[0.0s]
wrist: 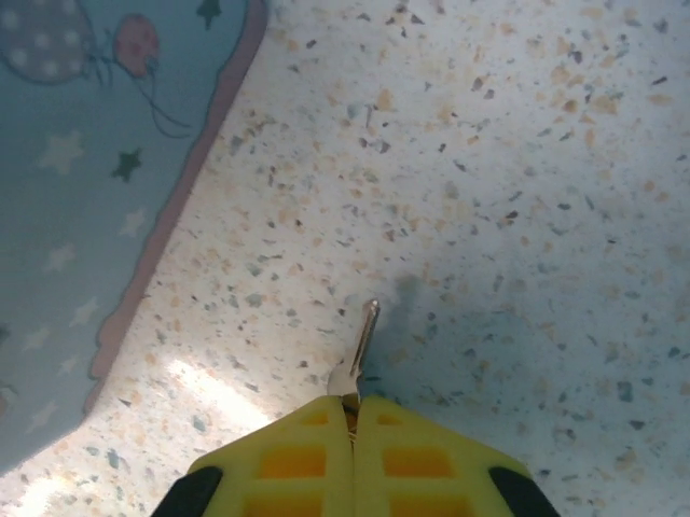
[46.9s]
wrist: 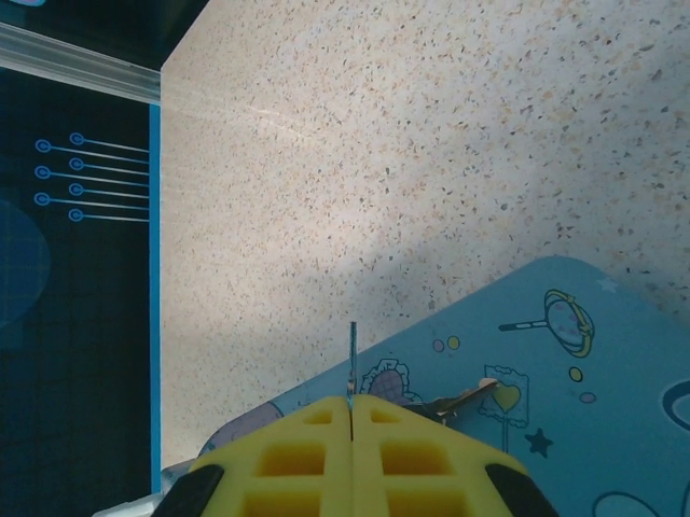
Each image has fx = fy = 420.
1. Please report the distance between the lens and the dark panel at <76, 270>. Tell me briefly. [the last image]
It's about 58.1 cm away.
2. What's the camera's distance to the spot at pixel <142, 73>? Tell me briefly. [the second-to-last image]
About 6.3 cm.
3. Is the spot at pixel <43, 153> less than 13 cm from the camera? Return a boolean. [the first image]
True
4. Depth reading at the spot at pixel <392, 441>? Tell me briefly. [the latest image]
The depth is 7.2 cm.
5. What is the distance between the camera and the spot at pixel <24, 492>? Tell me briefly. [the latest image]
The depth is 52.3 cm.
